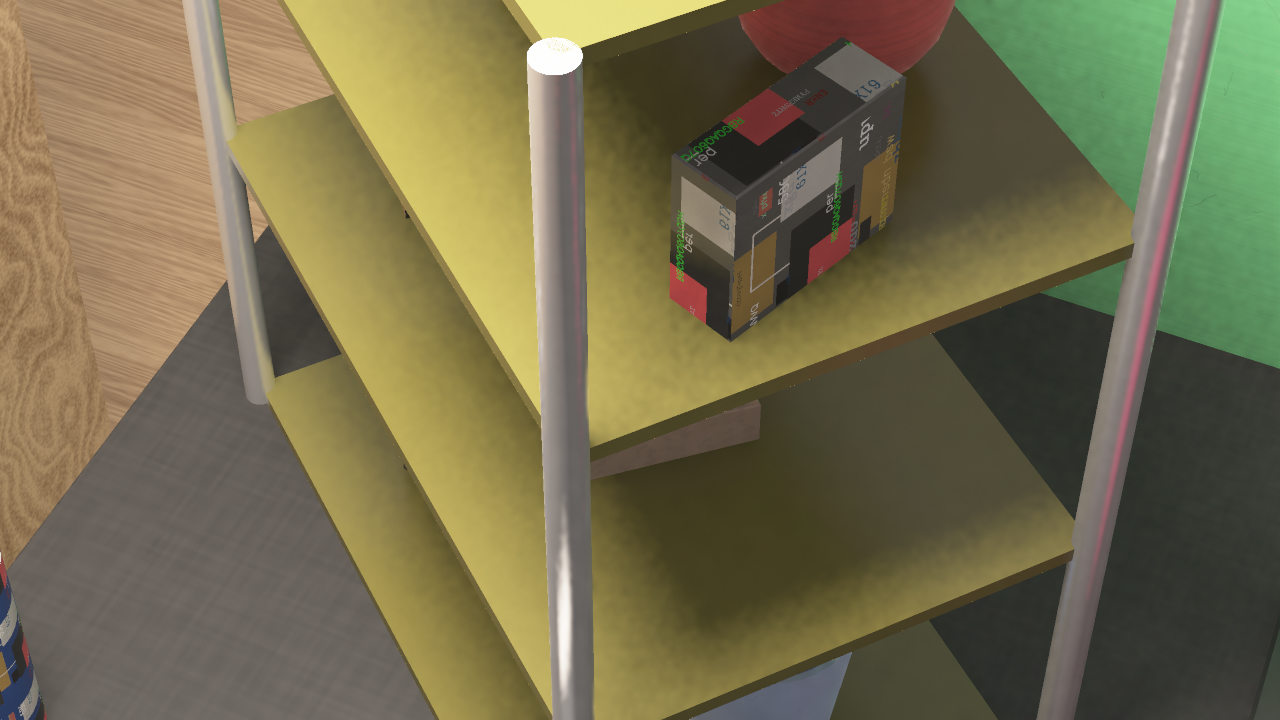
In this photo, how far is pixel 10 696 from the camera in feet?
4.000

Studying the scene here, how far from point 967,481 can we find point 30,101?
2.728 ft

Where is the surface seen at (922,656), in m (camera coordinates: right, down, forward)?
(0.133, 0.140, 1.291)

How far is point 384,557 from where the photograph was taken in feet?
4.363

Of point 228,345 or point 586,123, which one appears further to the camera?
point 228,345

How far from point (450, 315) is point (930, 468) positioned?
22.1 cm

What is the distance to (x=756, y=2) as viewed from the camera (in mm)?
799

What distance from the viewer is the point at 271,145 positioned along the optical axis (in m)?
1.265

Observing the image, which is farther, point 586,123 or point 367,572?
point 367,572

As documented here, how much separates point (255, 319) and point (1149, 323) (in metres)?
0.519

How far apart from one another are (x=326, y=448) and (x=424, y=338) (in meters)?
0.208

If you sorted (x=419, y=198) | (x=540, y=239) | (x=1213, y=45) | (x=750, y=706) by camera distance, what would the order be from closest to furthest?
(x=540, y=239) < (x=1213, y=45) < (x=419, y=198) < (x=750, y=706)

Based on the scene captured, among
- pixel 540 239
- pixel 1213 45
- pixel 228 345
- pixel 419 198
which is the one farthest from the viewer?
pixel 228 345

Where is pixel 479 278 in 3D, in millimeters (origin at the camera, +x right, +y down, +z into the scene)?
(-57, -29, 964)

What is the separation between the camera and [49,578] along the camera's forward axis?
4.365 ft

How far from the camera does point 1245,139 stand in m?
1.324

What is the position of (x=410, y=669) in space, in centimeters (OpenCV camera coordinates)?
(-10.8, 14.6, 129.1)

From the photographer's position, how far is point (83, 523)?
4.439ft

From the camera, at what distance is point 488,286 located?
96.1cm

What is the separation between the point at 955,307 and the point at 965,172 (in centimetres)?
6.8

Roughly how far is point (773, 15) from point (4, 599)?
1.452 ft

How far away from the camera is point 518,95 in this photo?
40.41 inches
